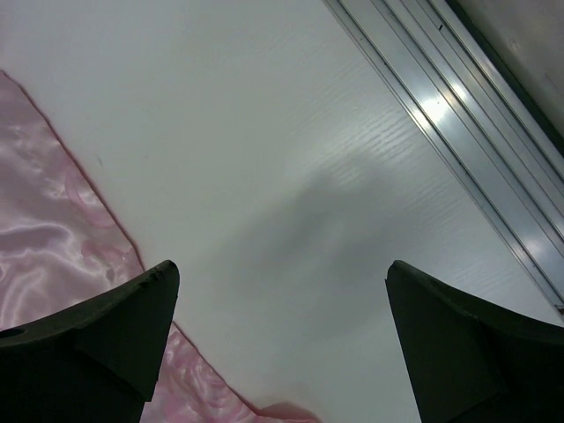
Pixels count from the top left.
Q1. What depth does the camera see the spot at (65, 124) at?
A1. It's 36.4 centimetres away.

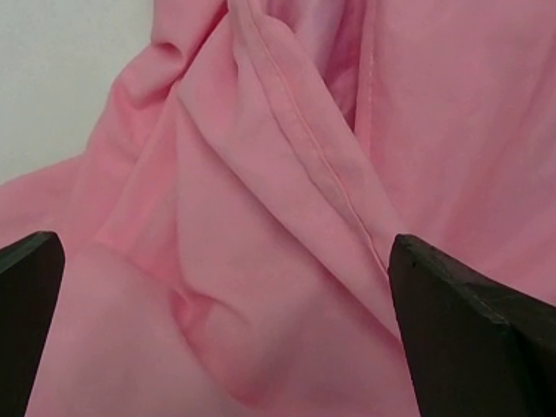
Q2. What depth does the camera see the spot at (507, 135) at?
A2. It's 18.3 centimetres away.

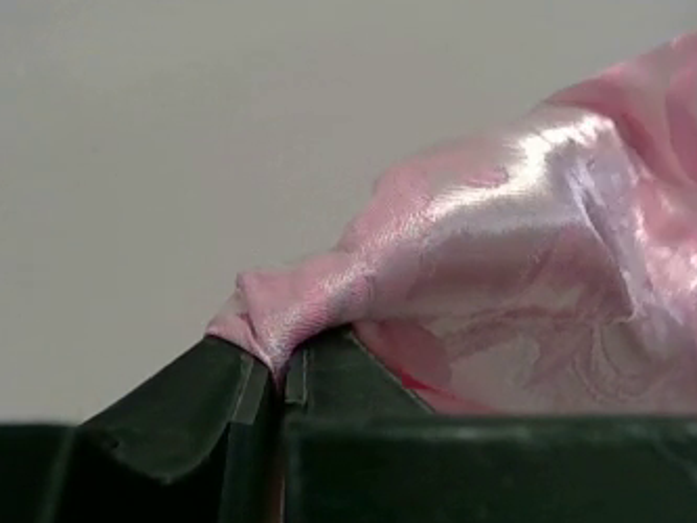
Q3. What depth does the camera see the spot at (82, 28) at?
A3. It's 56.2 centimetres away.

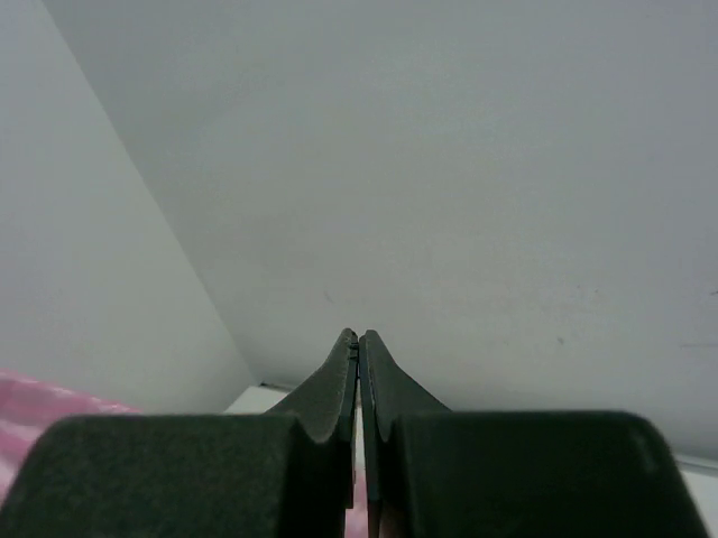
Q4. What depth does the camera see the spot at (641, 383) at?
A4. It's 55.8 centimetres away.

